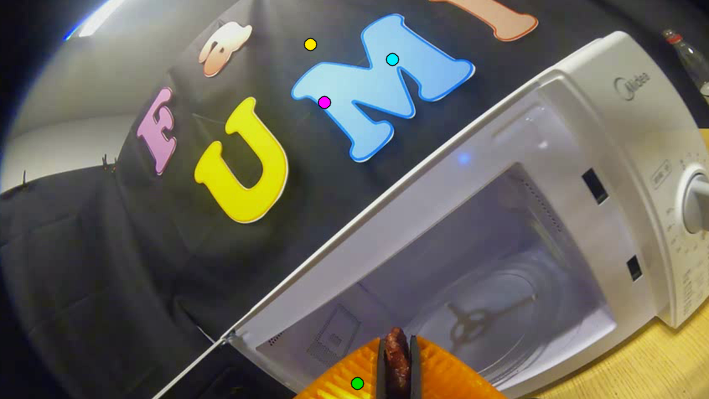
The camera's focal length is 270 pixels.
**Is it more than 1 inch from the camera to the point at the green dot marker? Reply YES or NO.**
YES

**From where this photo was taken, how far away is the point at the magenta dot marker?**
roughly 23.4 inches

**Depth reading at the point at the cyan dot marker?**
roughly 21.2 inches

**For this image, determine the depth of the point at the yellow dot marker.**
roughly 23.7 inches

